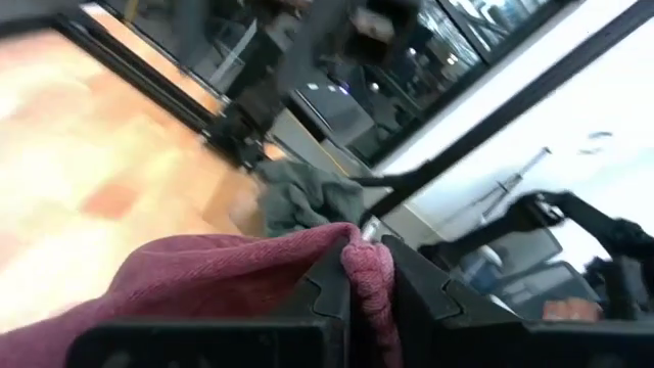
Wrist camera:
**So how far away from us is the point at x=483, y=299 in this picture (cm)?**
Maybe 6.4 centimeters.

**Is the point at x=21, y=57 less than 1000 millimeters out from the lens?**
yes

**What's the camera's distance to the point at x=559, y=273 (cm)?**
About 210.7 centimeters.

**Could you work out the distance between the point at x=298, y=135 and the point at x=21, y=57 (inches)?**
They're about 25.6 inches apart.

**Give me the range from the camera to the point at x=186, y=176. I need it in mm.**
Roughly 609 millimeters from the viewpoint.

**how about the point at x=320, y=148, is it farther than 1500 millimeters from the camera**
no

